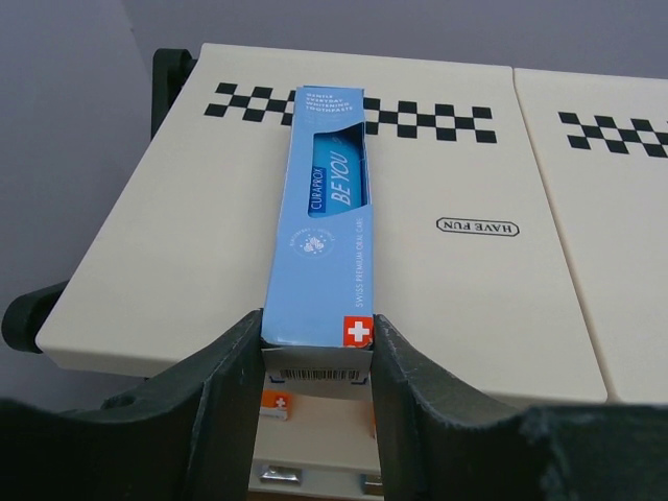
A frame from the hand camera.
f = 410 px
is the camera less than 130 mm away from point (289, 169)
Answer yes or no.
no
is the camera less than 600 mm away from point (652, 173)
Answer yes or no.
yes
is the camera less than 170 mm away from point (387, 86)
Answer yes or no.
no
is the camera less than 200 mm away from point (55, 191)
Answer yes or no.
no
